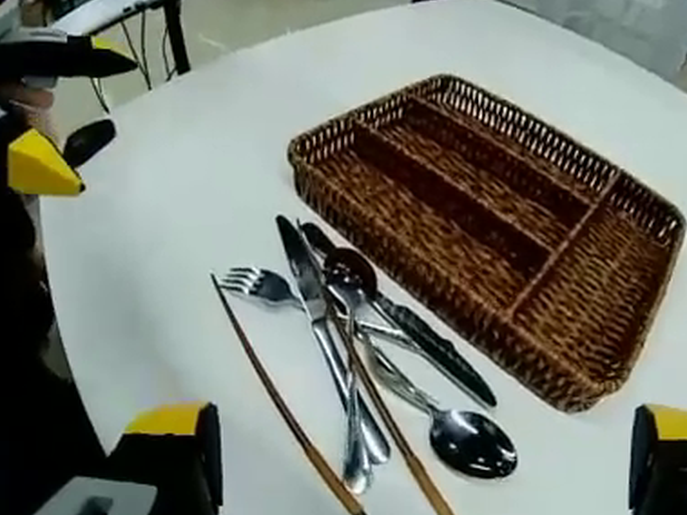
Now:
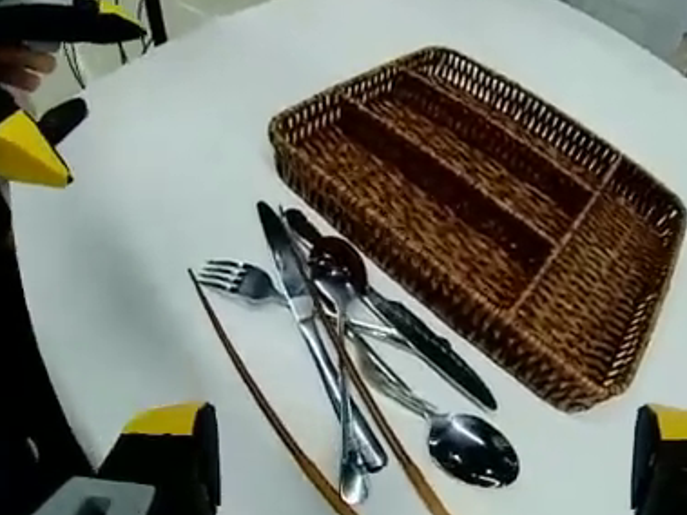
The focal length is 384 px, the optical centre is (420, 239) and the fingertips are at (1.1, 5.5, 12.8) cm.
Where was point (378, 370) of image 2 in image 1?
[385, 368]
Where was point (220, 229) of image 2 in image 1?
[240, 238]
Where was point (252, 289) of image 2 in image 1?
[270, 292]
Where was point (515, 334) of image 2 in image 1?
[512, 332]
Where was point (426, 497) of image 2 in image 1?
[427, 489]
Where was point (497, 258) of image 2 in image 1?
[500, 268]
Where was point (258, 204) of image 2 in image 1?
[277, 217]
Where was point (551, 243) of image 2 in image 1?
[549, 251]
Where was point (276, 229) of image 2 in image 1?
[293, 240]
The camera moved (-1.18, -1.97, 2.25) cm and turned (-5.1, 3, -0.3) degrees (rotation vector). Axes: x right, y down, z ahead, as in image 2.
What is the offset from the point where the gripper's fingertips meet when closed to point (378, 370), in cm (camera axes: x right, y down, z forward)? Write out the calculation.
Match in image 1: (385, 368)
Lens distortion: small
Without the rotation = (385, 368) rotated by (5.1, -3, 0.3) degrees = (365, 331)
Parallax in y = 331 − 370 = -39 px
Pixels from centre = 331 − 239 = 92 px
Depth = (focal length × move down − pixels from centre × move ahead) ÷ parallax = (384 × (-1.97) − 92 × 2.25) ÷ (-39) = (-756.48 − 207) ÷ (-39) = -963.48 ÷ (-39) = 24.7 cm
Right of the camera ≈ -2.8 cm
Down from the camera ≈ 8.8 cm
Offset = (right, down, depth) − fingertips = (-2.8, 8.8, 24.7) − (1.1, 5.5, 12.8) = (-3.9, 3.3, 11.9) cm
If I closed now, would that point be between the fingertips? no
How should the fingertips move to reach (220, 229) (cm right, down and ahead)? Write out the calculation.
Match in image 1: (240, 238)
Lens distortion: too large to triangulate
Depth by eye ≈ 29.5 cm
Right of the camera ≈ -17.1 cm
Down from the camera ≈ -0.9 cm
Offset = (right, down, depth) − fingertips = (-17.1, -0.9, 29.5) − (1.1, 5.5, 12.8) = (-18.2, -6.4, 16.7) cm
If I closed now, would that point be between the fingertips? no
